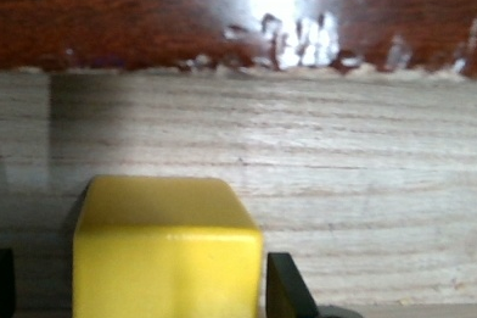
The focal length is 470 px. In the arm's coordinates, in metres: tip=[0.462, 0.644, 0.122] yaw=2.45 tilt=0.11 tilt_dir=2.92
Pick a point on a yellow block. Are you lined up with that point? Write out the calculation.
Yellow block: at (168, 249)
Spot straight below the gripper: (144, 267)
Error right in the image ≈ 0.005 m
Error up in the image ≈ 0.022 m
Image right, in the arm's axes = (cos(yaw), sin(yaw)) = (cos(2.45), sin(2.45)) = (-0.770, 0.638)
Image up, in the arm's axes = (-sin(yaw), cos(yaw)) = (-0.638, -0.770)
Move = error right × image right + error up × image up = 0.005 × (-0.770, 0.638) + 0.022 × (-0.638, -0.770) = (-0.018, -0.014) m
Target = tip + move = (0.462, 0.644) + (-0.018, -0.014) = (0.444, 0.630) m
Distance to move = √((-0.018)² + (-0.014)²) = 0.023 m
Lined up (within 0.02 m)? 0.023 ≥ 0.02, so no
